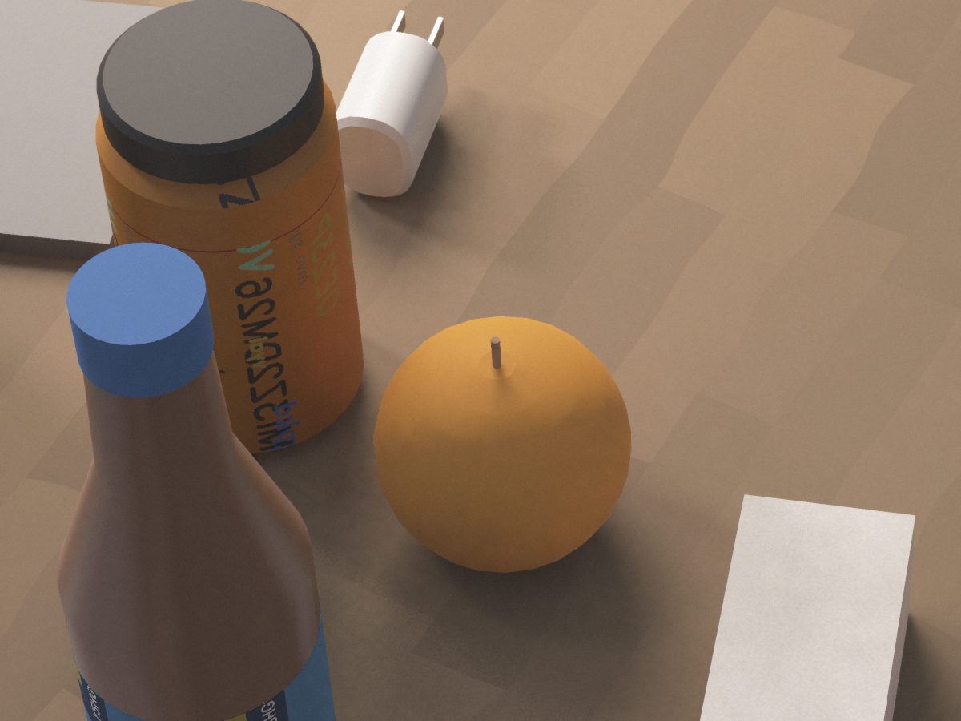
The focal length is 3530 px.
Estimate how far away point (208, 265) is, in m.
0.963
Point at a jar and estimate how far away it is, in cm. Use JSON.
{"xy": [241, 201], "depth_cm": 94.7}
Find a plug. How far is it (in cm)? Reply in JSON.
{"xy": [391, 110], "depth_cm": 107.6}
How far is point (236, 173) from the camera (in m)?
0.942
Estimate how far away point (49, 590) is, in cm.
100.0
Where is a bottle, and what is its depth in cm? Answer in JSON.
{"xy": [178, 520], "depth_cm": 78.9}
